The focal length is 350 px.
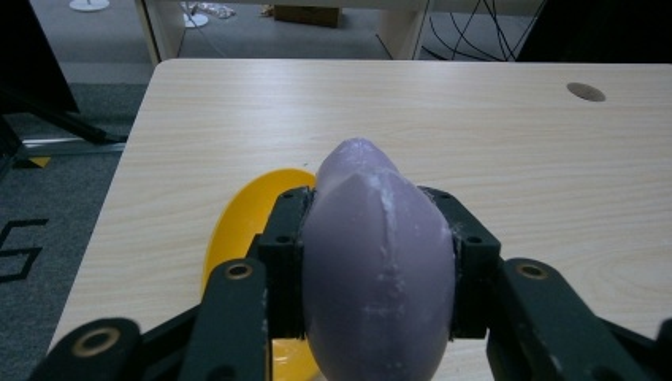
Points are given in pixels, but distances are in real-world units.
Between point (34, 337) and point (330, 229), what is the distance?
101.7 cm

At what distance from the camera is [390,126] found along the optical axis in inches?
14.48

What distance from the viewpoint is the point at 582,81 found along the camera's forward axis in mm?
512

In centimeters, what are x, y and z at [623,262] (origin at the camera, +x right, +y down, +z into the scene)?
(23.0, 5.7, 27.3)

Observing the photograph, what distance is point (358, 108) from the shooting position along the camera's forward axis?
15.09 inches

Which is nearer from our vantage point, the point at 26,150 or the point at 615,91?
the point at 615,91

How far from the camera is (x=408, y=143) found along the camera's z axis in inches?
13.79

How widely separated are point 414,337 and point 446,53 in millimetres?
2235

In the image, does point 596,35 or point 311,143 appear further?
point 596,35

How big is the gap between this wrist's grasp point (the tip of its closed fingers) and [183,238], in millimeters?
175

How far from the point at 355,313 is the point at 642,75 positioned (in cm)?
73.0

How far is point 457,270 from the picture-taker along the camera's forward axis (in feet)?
0.251

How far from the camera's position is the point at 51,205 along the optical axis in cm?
101.5

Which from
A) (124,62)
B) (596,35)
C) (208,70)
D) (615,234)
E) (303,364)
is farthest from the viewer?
(124,62)

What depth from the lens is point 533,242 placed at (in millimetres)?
277

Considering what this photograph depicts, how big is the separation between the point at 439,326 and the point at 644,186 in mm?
403

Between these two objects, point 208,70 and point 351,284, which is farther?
point 208,70

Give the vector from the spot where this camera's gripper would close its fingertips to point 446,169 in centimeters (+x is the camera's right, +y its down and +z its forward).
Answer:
(9.6, -2.8, 21.6)

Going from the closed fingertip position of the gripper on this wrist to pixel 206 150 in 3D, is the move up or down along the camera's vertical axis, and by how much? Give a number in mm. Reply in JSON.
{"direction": "up", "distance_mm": 44}

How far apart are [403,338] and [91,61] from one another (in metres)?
2.017

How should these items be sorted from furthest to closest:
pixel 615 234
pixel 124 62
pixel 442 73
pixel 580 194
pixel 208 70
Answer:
1. pixel 124 62
2. pixel 442 73
3. pixel 208 70
4. pixel 580 194
5. pixel 615 234

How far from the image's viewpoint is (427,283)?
0.069 meters

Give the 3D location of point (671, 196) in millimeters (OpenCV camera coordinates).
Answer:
(334, 5, 341)

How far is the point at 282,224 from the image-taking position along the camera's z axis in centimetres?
8.6

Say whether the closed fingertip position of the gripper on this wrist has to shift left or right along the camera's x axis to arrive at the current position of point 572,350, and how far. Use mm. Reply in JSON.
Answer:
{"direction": "right", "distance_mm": 25}

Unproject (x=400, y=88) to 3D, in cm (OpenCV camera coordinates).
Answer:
(8.0, -12.8, 42.9)

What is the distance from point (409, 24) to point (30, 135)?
1.742 metres
